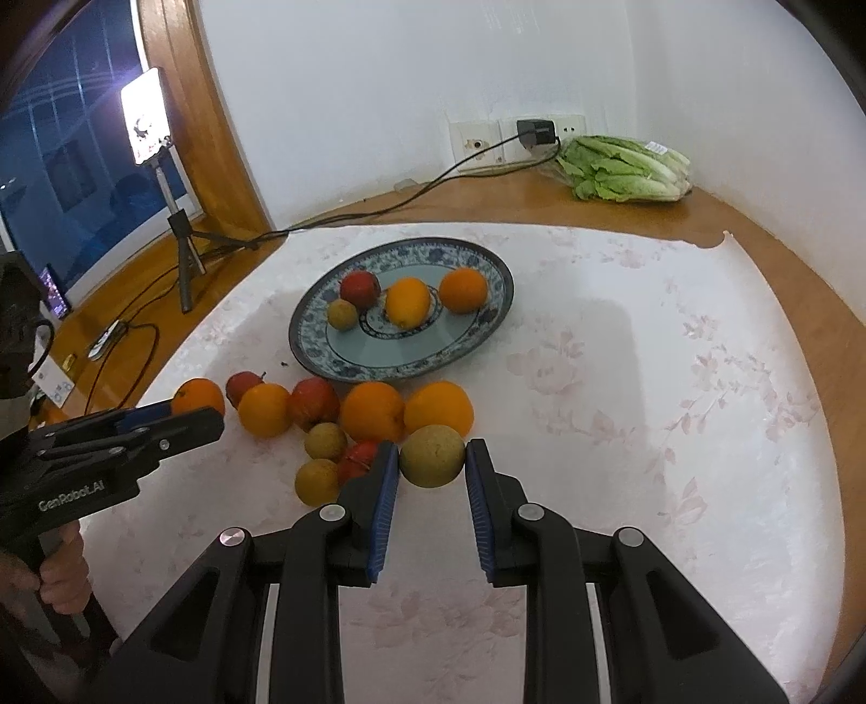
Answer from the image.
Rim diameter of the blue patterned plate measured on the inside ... 16.1 centimetres
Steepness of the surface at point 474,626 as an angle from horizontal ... 0 degrees
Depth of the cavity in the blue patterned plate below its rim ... 1.4 centimetres
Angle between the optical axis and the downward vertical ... 45 degrees
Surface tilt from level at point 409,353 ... 3 degrees
